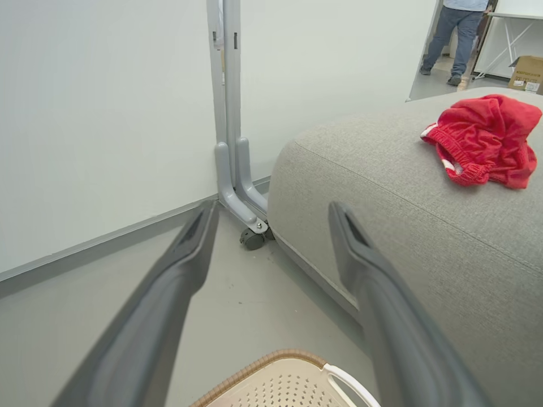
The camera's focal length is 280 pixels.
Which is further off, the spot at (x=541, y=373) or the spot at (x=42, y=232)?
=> The spot at (x=42, y=232).
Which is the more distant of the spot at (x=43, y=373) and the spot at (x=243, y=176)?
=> The spot at (x=243, y=176).
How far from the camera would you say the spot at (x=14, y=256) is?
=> Around 21.4 inches.
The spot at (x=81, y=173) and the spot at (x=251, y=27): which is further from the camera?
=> The spot at (x=251, y=27).
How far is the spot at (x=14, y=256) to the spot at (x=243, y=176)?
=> Around 22.2 inches.
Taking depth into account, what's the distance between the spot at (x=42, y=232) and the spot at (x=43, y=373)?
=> Around 10.6 inches.
